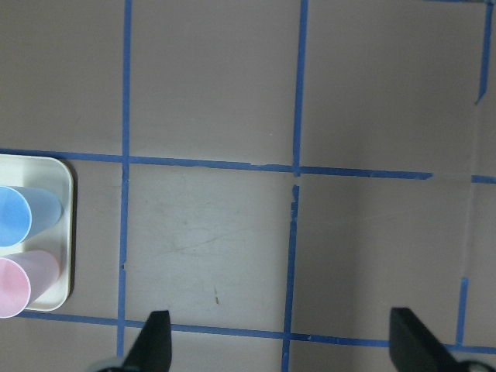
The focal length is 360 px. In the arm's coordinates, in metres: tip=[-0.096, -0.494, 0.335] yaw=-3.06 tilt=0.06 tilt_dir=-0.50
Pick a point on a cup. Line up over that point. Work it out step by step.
Cup: pixel (29, 209)
Spot straight below the gripper: (272, 211)
Error right in the image ≈ -0.292 m
Error up in the image ≈ 0.013 m
Image right, in the arm's axes = (cos(yaw), sin(yaw)) = (cos(-3.06), sin(-3.06)) = (-0.997, -0.082)
Image up, in the arm's axes = (-sin(yaw), cos(yaw)) = (0.082, -0.997)
Move = error right · image right + error up · image up = -0.292 · (-0.997, -0.082) + 0.013 · (0.082, -0.997) = (0.292, 0.011) m
Goal = tip + move = (-0.096, -0.494) + (0.292, 0.011) = (0.196, -0.483) m
Distance to move = √(0.292² + 0.011²) = 0.292 m
Lined up before the move (within 0.02 m)? 0.292 ≥ 0.02, so no
